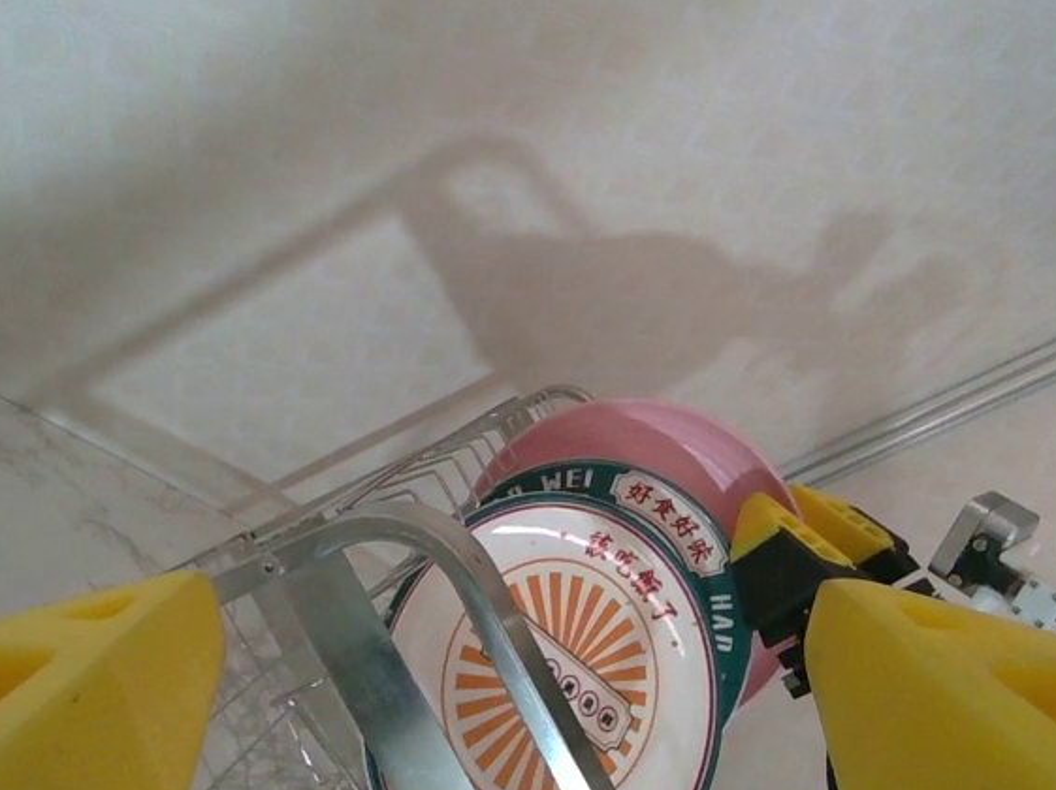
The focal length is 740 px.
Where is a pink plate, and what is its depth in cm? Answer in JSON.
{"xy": [661, 448], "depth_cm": 41.2}
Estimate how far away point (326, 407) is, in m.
0.673
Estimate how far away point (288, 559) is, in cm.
25.6
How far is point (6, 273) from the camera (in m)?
0.507
